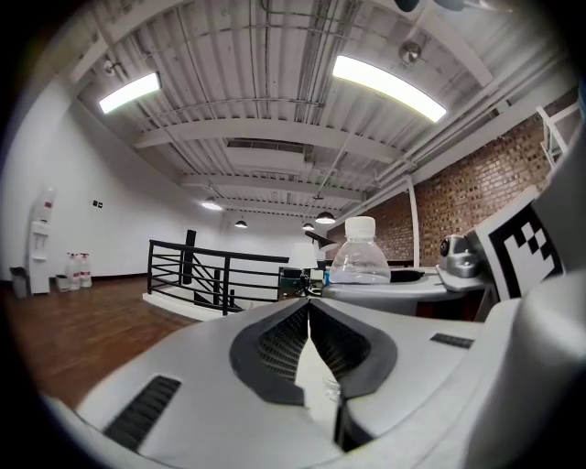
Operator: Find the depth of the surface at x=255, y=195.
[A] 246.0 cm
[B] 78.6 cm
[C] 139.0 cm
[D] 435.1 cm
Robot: D
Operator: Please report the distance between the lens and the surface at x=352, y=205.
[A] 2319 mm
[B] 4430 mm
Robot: B
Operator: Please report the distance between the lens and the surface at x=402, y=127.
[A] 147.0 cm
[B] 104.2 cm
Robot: A
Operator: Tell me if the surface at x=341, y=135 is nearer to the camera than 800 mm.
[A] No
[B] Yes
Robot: A
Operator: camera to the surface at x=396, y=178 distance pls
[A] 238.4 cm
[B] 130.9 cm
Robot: A
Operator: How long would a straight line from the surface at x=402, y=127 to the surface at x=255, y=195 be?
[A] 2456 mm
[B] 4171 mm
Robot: B
